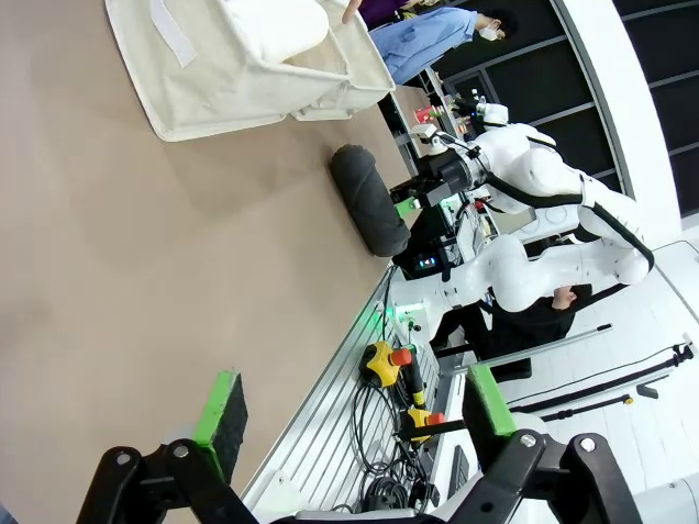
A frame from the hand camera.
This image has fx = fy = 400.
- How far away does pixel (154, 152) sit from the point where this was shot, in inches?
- 13.9 inches
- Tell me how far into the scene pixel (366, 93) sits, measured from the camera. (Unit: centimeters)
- 68.5 centimeters
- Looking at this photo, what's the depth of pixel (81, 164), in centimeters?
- 27.6 centimeters
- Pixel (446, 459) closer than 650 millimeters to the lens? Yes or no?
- no
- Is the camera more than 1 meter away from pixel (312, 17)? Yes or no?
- no
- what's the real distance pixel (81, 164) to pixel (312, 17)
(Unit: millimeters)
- 336 millimeters
